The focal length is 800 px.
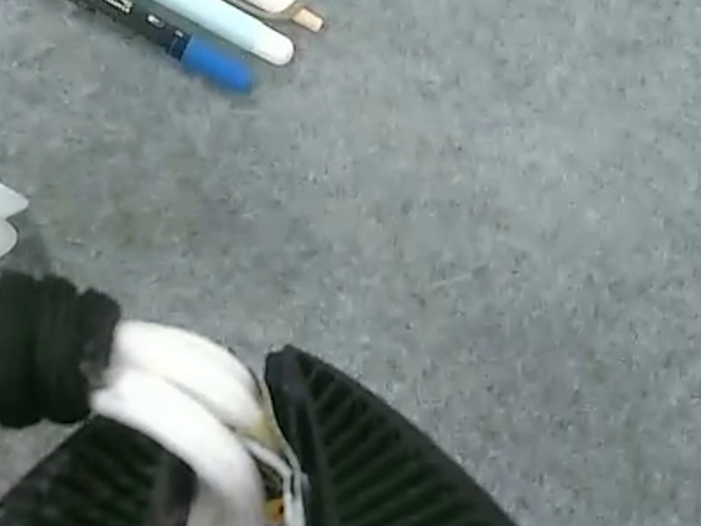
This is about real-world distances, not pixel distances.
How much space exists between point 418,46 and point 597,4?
8.2 centimetres

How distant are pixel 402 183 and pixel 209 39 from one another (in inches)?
3.62

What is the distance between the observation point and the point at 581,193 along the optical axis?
33.5 cm

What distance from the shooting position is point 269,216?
30.1cm

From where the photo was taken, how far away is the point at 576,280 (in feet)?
1.08

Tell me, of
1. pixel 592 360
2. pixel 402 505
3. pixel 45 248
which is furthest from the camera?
pixel 592 360

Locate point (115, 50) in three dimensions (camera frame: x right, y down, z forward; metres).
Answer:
(-0.086, -0.078, 0.292)

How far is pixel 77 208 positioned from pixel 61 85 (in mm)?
45

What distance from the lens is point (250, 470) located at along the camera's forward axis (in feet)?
0.38

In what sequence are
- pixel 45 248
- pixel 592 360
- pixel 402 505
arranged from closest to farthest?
pixel 402 505
pixel 45 248
pixel 592 360

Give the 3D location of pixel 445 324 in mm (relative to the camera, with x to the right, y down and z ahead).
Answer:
(37, 24, 315)

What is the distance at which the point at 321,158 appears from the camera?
309 mm

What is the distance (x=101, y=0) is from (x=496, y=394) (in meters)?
0.21

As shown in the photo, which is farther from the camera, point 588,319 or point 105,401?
point 588,319

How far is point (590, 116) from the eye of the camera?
0.34 metres

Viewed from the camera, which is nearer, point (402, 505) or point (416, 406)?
point (402, 505)

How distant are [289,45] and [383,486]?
0.760ft

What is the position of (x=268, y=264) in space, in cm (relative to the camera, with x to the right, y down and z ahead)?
(-3.1, 0.1, 29.9)

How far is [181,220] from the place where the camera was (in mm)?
292

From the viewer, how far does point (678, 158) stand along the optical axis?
1.143 feet

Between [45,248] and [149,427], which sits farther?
[45,248]

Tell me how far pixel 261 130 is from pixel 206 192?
32mm

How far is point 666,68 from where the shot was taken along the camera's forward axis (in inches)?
13.84
